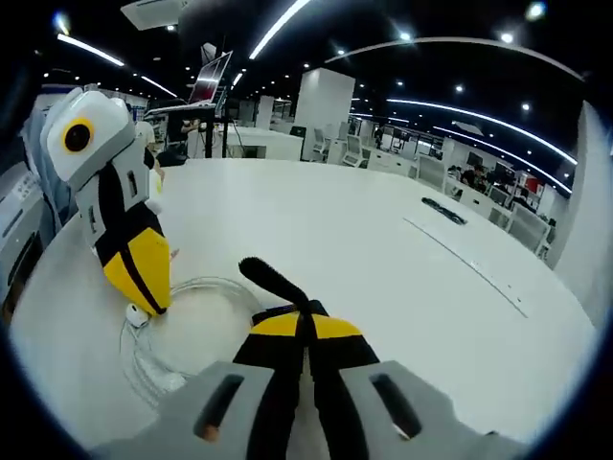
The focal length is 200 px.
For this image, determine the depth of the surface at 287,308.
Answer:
around 5.7 in
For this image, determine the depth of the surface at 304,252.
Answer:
around 8.7 in
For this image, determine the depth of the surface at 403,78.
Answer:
around 128.9 in
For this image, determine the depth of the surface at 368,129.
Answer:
around 198.8 in
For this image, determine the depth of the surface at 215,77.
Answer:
around 23.4 in
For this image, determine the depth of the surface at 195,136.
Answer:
around 63.8 in
